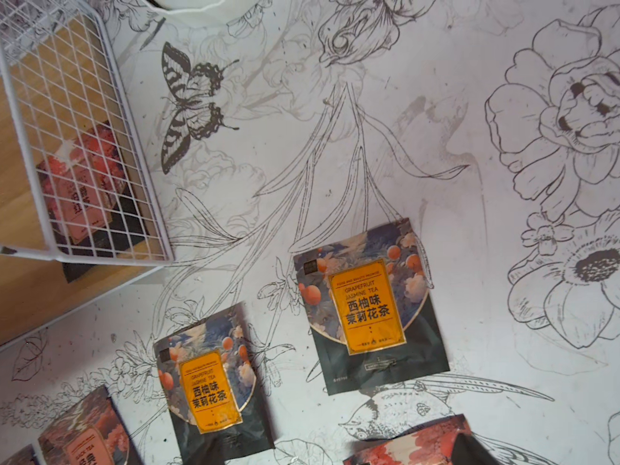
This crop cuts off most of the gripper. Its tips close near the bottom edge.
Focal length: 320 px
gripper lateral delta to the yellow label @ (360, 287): Right 1.3 cm
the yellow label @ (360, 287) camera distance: 20.2 cm
